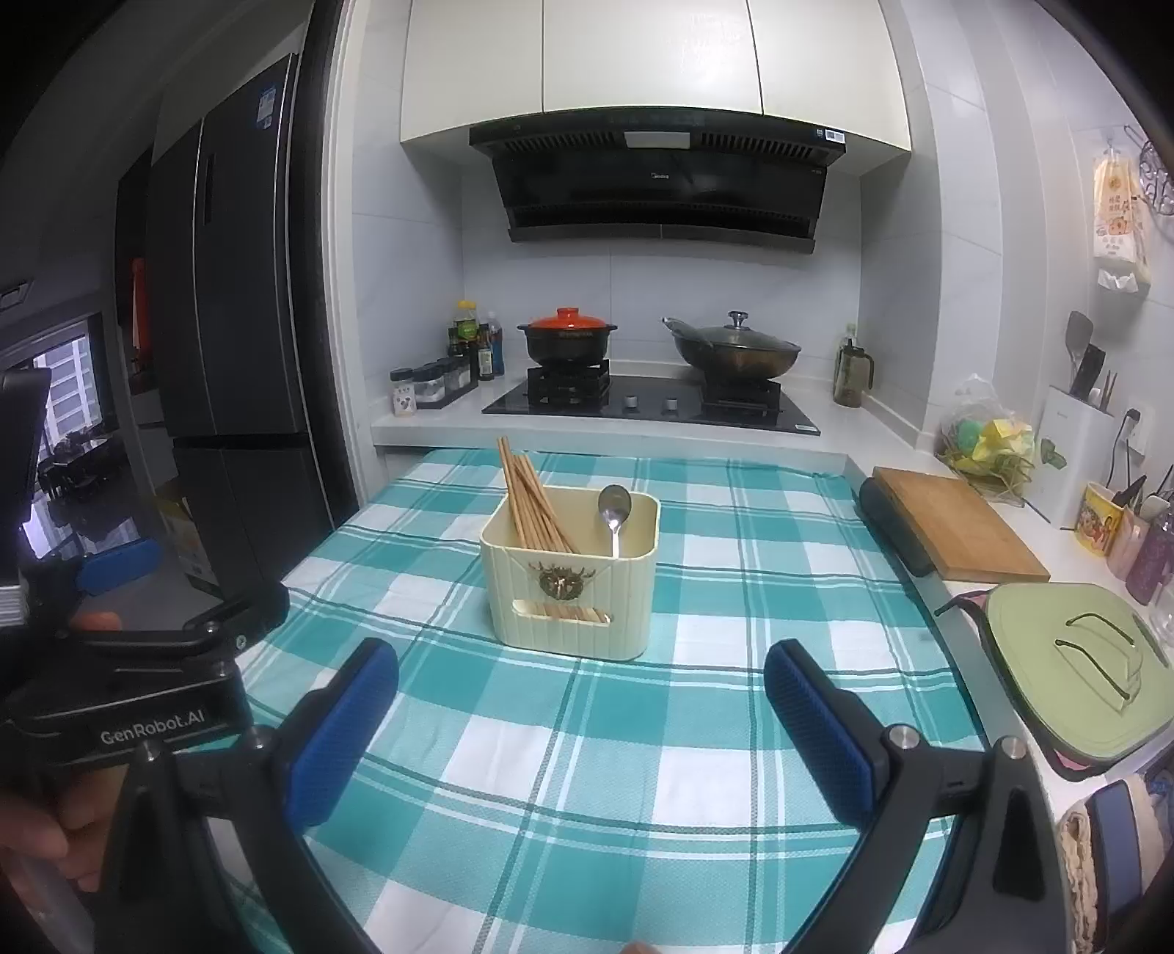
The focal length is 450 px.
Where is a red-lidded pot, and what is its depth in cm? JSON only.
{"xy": [569, 336], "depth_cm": 101.6}
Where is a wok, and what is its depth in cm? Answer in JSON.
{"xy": [731, 352], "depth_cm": 90.2}
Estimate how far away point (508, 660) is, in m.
0.428
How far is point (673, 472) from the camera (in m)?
0.817
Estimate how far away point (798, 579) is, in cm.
52.4
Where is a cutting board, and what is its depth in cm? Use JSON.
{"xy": [960, 548], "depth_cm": 42.1}
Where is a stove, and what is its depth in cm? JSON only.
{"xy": [585, 392], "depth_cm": 106.9}
